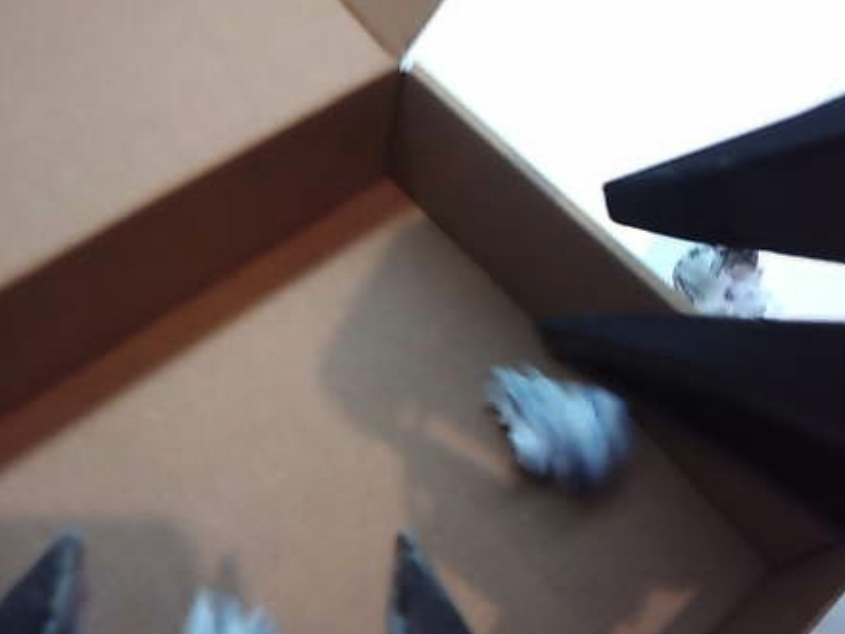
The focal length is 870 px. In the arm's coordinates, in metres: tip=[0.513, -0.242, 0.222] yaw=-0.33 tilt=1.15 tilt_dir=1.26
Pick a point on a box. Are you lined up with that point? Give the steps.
Box: pixel (98, 221)
Going straight down, the gripper lands: below the picture
Offset right in the picture ≈ -0.058 m
Offset up in the picture ≈ 0.120 m
Picture right, in the arm's axes = (cos(yaw), sin(yaw)) = (cos(-0.33), sin(-0.33)) = (0.946, -0.324)
Picture up, in the arm's axes = (-sin(yaw), cos(yaw)) = (0.324, 0.946)
Move = offset right · picture right + offset up · picture up = -0.058 · (0.946, -0.324) + 0.120 · (0.324, 0.946) = (-0.016, 0.132) m
New position = tip + move = (0.513, -0.242) + (-0.016, 0.132) = (0.497, -0.110) m
Length of the move = √((-0.016)² + 0.132²) = 0.133 m
Lined up (within 0.02 m)? 0.133 ≥ 0.02, so no
